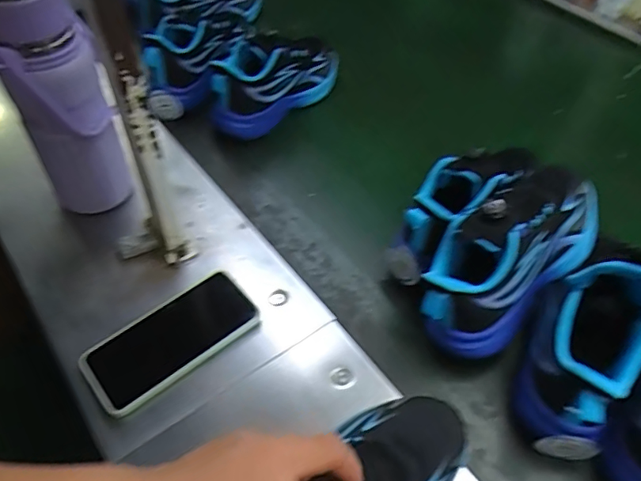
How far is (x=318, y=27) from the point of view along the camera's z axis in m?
1.110

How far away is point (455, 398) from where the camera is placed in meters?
0.505

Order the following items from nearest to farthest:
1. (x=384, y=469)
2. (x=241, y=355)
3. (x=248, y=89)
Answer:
(x=384, y=469), (x=241, y=355), (x=248, y=89)

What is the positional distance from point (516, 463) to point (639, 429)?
0.107 metres

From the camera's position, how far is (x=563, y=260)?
528mm

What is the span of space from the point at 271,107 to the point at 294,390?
0.406 meters

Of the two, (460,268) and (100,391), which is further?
(460,268)

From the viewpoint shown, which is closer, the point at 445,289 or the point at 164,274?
the point at 445,289

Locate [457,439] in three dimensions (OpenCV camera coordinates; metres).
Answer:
(0.107, 0.154, 0.406)

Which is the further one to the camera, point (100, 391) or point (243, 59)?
point (243, 59)

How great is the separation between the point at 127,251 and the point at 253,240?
0.448ft

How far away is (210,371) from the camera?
49.8 cm

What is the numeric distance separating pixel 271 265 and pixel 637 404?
362 mm

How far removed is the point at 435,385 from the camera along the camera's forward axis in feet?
1.685

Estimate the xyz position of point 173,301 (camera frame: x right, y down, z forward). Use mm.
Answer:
(-149, 61, 531)

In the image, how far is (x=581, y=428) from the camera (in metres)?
0.438

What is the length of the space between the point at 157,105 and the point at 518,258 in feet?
1.717

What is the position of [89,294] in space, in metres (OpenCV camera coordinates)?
(-0.238, 0.056, 0.541)

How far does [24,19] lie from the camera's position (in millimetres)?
449

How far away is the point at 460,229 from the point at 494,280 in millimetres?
59

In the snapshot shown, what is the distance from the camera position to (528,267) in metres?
0.488

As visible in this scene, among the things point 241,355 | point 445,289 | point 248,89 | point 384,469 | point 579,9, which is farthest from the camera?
point 579,9

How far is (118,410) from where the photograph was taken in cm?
45.7
